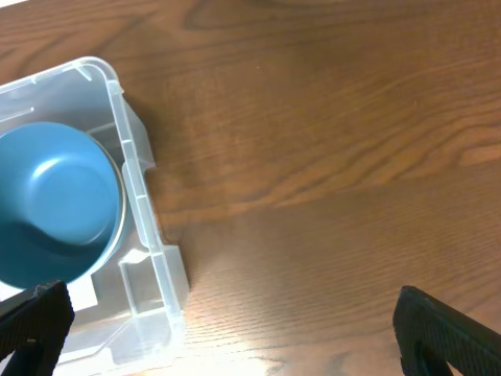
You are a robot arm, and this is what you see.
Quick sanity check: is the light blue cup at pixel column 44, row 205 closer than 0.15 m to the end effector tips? nope
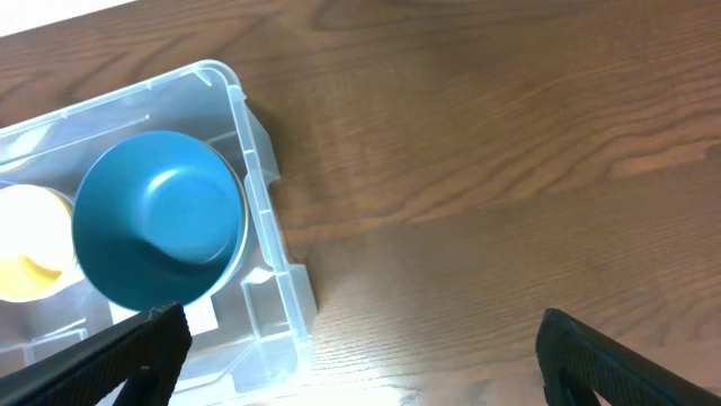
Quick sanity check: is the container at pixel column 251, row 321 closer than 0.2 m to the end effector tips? nope
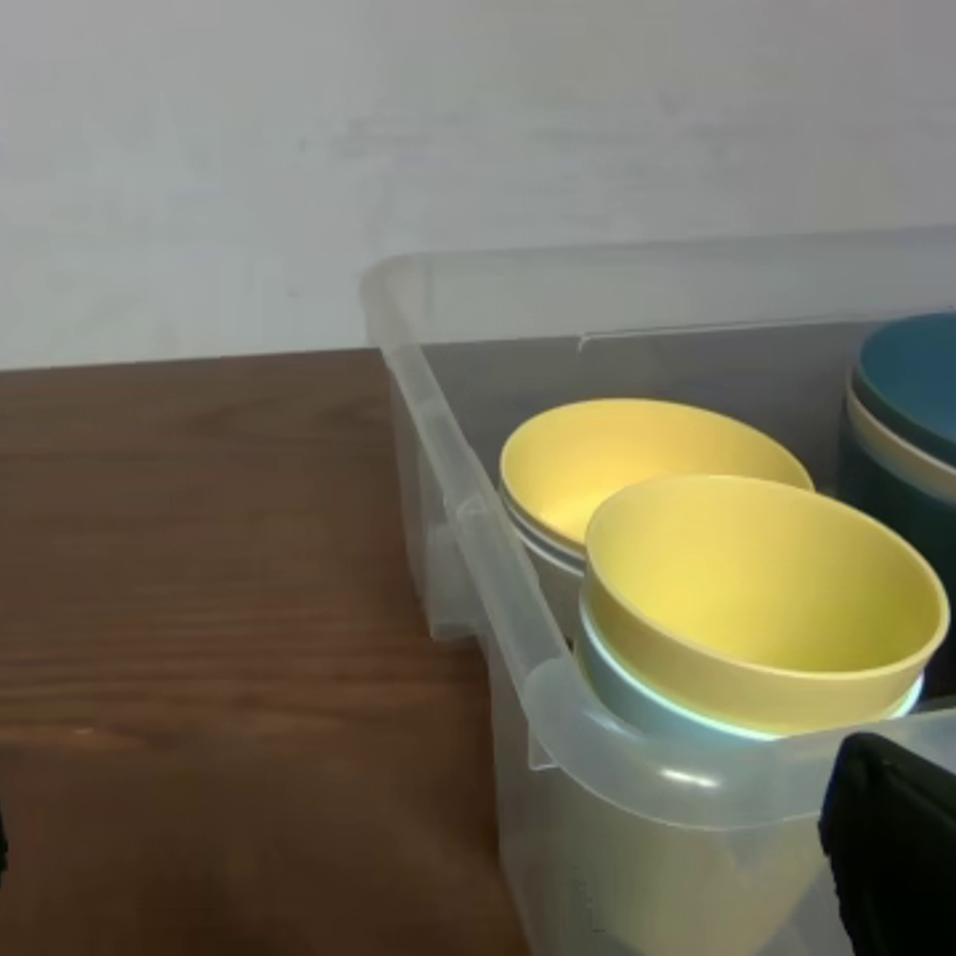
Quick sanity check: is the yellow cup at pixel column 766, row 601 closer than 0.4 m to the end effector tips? yep
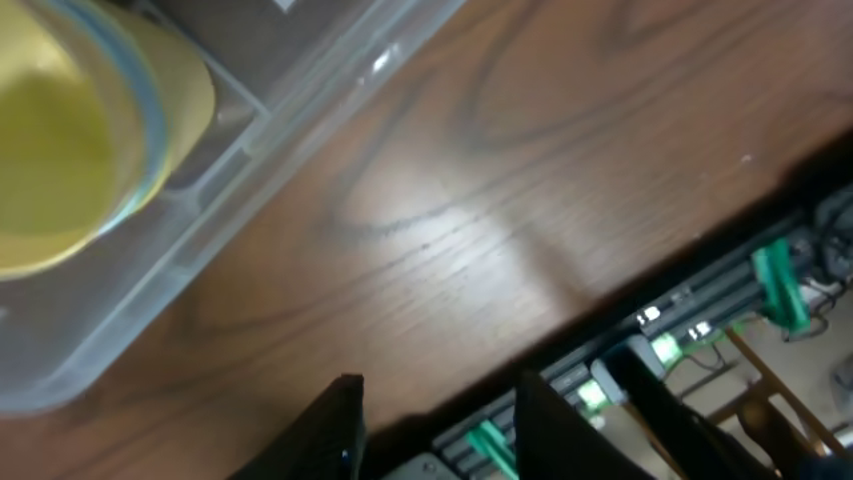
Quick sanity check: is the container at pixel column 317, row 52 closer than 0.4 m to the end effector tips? yep
